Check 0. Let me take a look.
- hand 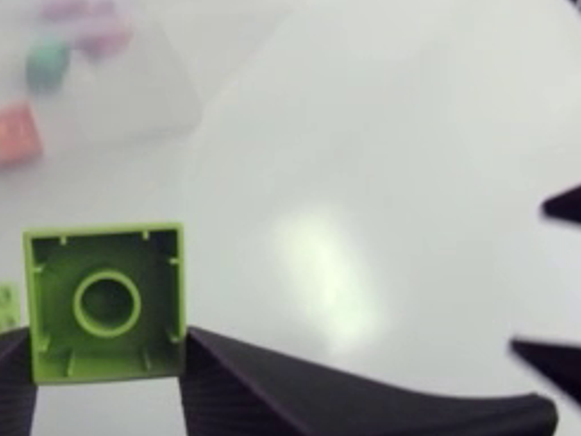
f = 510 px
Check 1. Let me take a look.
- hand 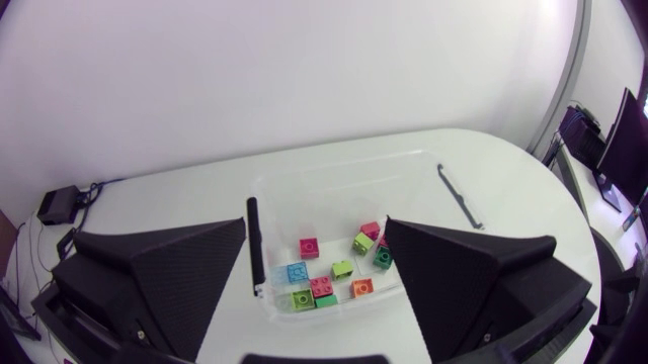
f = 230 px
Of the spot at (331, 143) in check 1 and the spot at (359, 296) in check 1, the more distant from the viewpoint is the spot at (331, 143) in check 1.
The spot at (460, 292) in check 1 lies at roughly 4.8 cm from the camera.
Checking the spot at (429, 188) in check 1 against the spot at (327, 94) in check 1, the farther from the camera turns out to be the spot at (327, 94) in check 1.
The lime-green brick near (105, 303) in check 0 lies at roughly 10.1 cm from the camera.
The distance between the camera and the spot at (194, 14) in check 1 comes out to 32.1 cm.
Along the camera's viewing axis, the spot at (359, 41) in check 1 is 45.1 cm out.
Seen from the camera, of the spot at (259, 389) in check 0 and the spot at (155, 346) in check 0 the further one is the spot at (155, 346) in check 0.
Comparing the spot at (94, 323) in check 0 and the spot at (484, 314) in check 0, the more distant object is the spot at (484, 314) in check 0.
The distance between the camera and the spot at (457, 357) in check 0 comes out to 37.9 cm.
